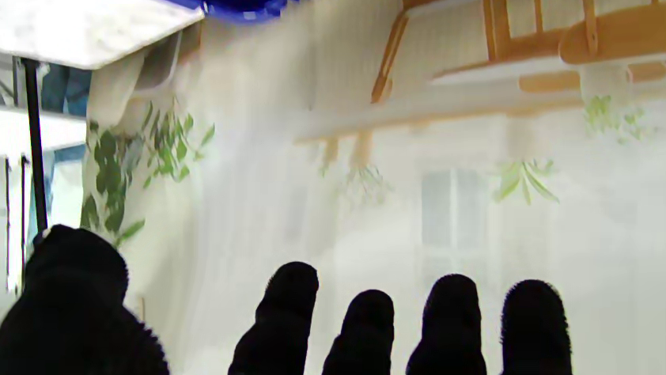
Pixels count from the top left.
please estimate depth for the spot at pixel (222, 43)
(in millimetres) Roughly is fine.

751

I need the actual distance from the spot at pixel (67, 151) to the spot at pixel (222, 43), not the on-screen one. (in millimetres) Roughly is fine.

2142

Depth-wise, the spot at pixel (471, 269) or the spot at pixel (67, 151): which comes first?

spot at pixel (471, 269)

